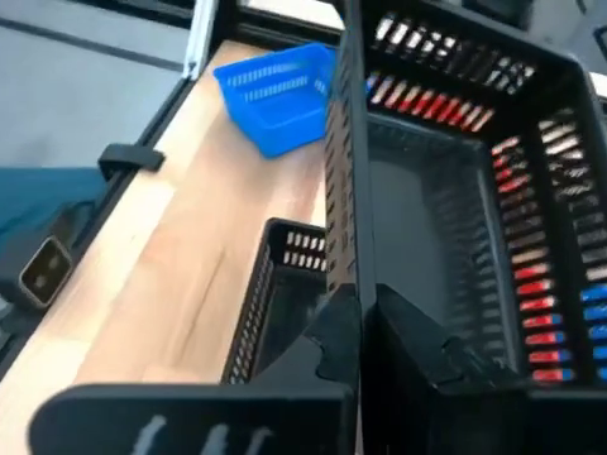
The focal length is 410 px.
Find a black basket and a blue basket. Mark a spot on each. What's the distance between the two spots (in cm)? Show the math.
Black basket: at (448, 84), depth ~ 18.4 cm
Blue basket: at (273, 84), depth ~ 50.5 cm
Offset across the image ~ 16.3 cm
Depth offset = 50.5 - 18.4 = 32.1 cm
Distance = sqrt(offset across the image**2 + depth offset**2) = sqrt(16.3**2 + 32.1**2) = 36.0 cm
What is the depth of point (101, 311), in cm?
32.5
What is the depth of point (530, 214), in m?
0.183
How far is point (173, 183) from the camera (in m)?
0.414
